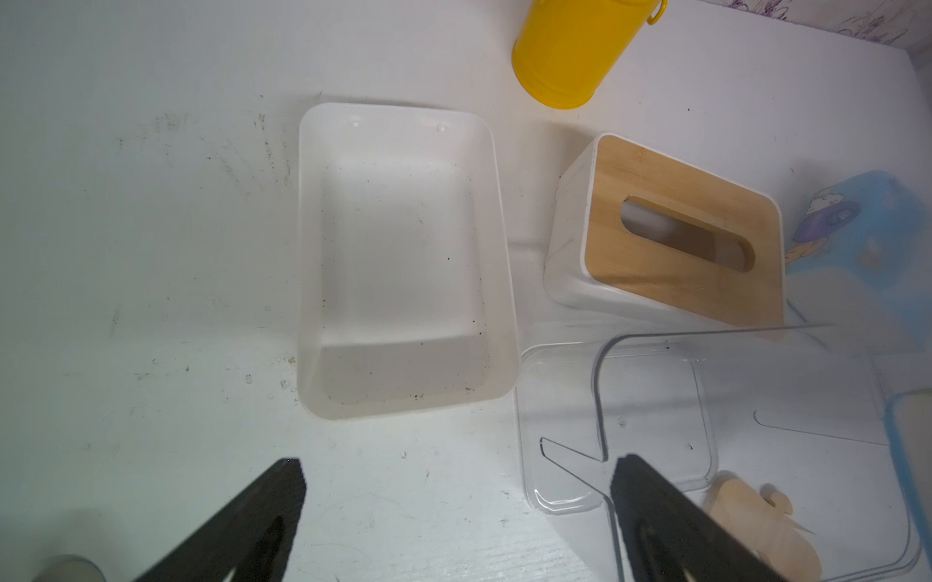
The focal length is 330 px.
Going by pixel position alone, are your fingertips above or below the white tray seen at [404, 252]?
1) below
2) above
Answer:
1
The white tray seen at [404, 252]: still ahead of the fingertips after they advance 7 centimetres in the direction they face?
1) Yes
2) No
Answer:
1
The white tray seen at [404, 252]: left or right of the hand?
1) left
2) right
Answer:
1
